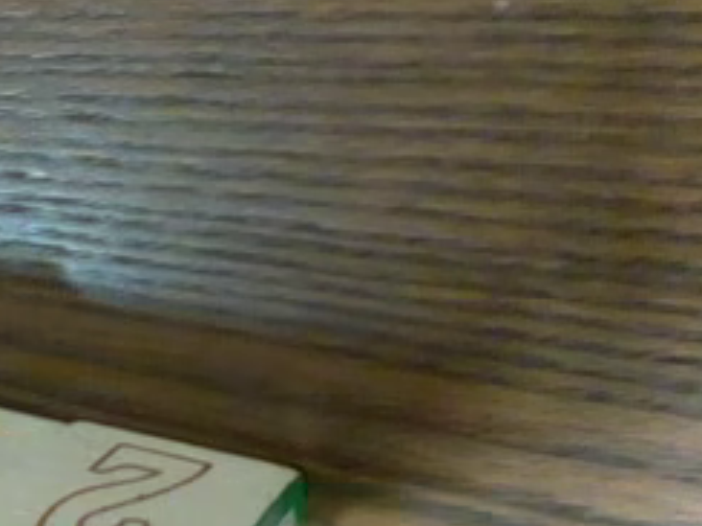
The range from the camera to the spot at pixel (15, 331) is 11.5 centimeters.
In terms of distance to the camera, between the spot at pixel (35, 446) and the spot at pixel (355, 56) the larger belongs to the spot at pixel (35, 446).
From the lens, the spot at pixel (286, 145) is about 9.3 centimeters away.
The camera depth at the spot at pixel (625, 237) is 8.4 centimeters.
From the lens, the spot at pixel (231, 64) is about 9.2 centimeters away.
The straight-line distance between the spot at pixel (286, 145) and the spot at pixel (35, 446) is 4.9 centimeters.
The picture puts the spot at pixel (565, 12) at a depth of 7.9 centimeters.
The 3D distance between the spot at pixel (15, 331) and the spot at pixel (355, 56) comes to 5.8 centimeters.
